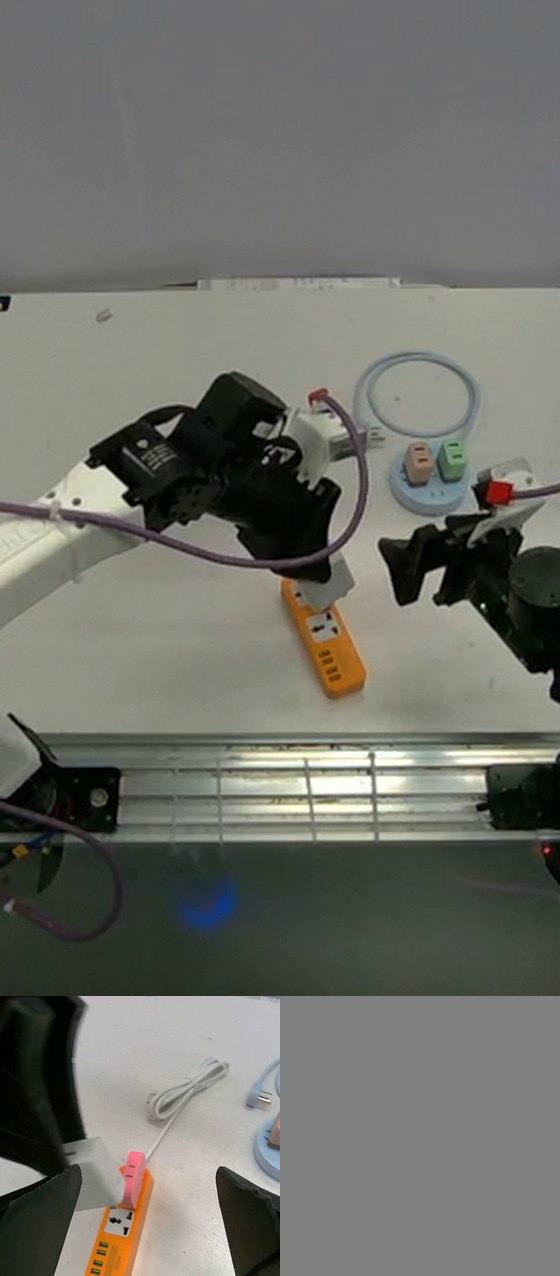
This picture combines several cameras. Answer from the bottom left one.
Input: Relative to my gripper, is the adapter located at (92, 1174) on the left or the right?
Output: For the adapter located at (92, 1174), it's left.
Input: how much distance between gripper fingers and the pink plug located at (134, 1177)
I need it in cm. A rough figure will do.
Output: It's 13 cm.
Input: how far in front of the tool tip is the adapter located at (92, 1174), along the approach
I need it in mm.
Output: Around 19 mm to go.
